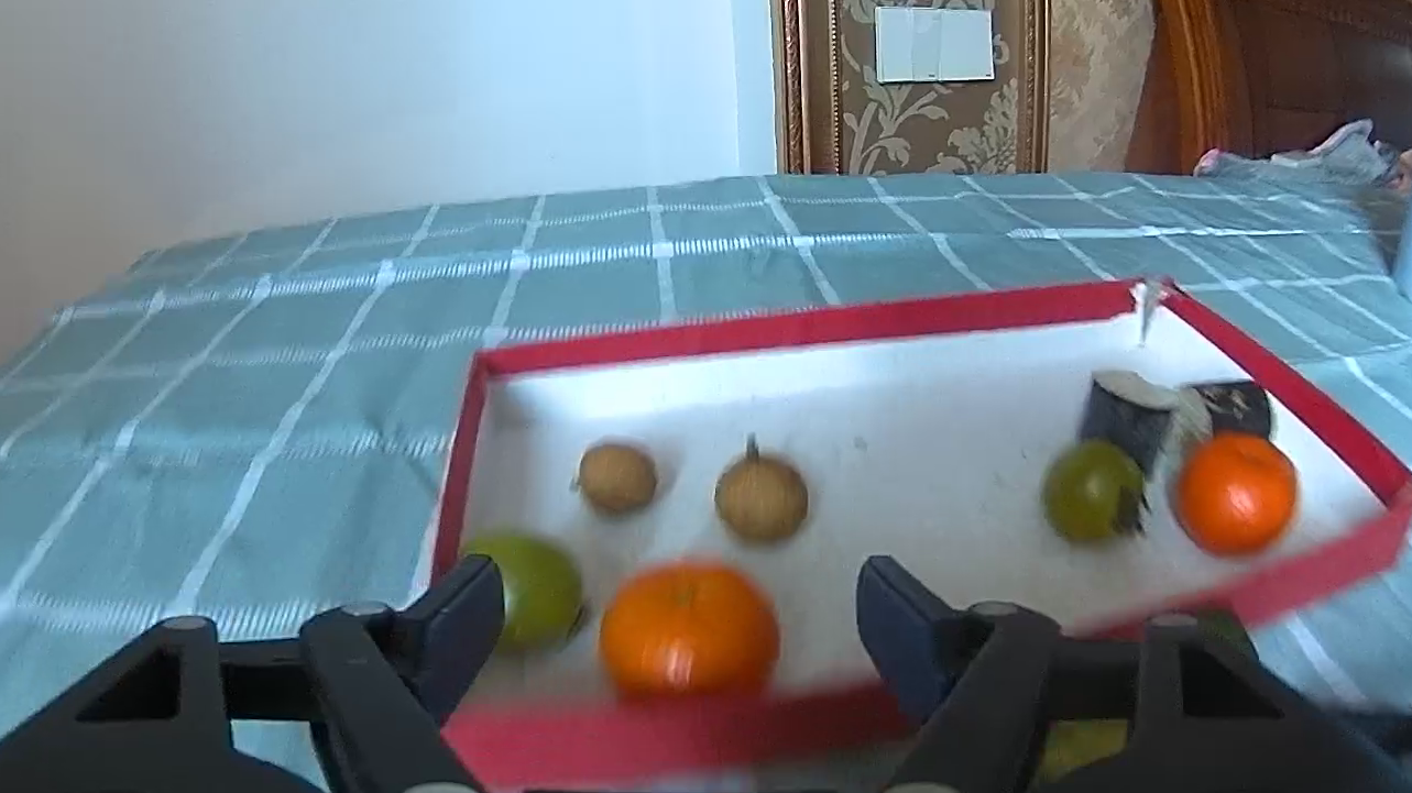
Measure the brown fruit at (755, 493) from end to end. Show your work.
True size ~ 2.9 cm
Edge pixels: (724, 470), (799, 526)
Size in pixels = sqrt((799 - 724)**2 + (526 - 470)**2) = 94 px
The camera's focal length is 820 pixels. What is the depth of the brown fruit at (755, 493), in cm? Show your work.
Distance = focal length * true size / size in pixels = 820 * 2.9 / 94 = 25.3 cm
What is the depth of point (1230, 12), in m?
0.986
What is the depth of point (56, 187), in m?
0.700
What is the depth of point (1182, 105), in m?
0.988
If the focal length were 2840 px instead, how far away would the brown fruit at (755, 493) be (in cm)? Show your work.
Distance = focal length * true size / size in pixels = 2840 * 2.9 / 94 = 87.6 cm
